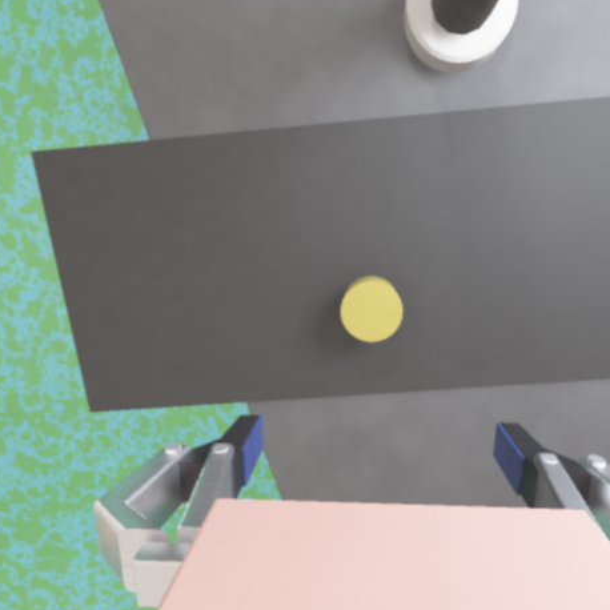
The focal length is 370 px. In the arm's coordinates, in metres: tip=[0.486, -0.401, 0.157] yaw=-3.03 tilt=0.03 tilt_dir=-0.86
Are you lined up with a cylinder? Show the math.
Cylinder: at (370, 309)
Where the gripper would land: (370, 324)
Offset right in the image ~ 0.001 m
Offset up in the image ~ 0.014 m
Image right, in the arm's axes = (cos(yaw), sin(yaw)) = (cos(-3.03), sin(-3.03)) = (-0.994, -0.111)
Image up, in the arm's axes = (-sin(yaw), cos(yaw)) = (0.111, -0.994)
Move = offset right * image right + offset up * image up = 0.001 * (-0.994, -0.111) + 0.014 * (0.111, -0.994) = (0.001, -0.014) m
Target = tip + move = (0.486, -0.401) + (0.001, -0.014) = (0.487, -0.415) m
Length of the move = sqrt(0.001**2 + (-0.014)**2) = 0.014 m
Lined up (within 0.02 m)? 0.014 < 0.02, so yes
